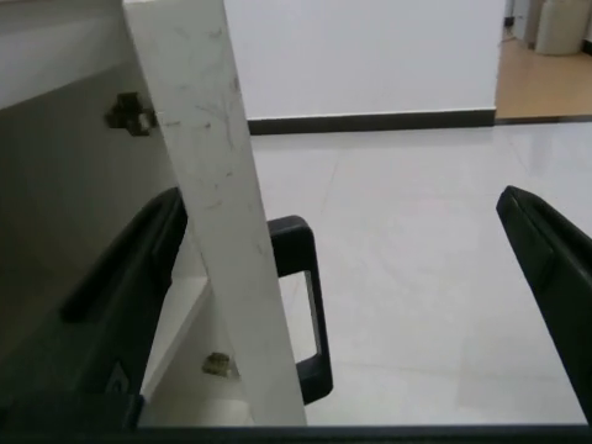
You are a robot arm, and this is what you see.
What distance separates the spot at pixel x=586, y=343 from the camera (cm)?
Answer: ~7.7 centimeters.
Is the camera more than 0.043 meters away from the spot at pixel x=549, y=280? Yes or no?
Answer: Yes.
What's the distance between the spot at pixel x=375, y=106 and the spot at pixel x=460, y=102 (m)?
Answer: ~0.390 meters.
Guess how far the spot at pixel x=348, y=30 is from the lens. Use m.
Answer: ~1.676 meters.
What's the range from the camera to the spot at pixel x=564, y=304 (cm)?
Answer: ~8.2 centimeters.
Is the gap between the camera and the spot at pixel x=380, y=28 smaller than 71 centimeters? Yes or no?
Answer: No.
